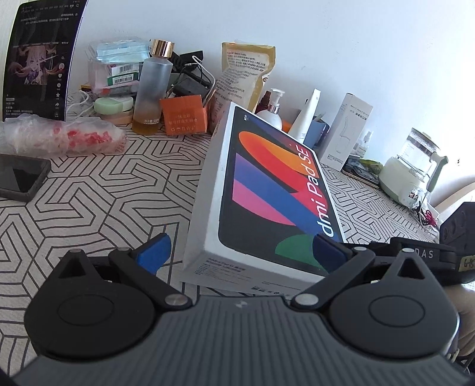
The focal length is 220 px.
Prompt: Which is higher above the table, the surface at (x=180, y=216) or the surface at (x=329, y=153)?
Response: The surface at (x=329, y=153) is higher.

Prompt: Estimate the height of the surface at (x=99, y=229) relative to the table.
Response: It's 0.000 meters up.

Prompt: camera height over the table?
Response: The camera is at 0.184 meters.

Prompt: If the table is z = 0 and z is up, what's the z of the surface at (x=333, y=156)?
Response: Its height is 0.032 meters.

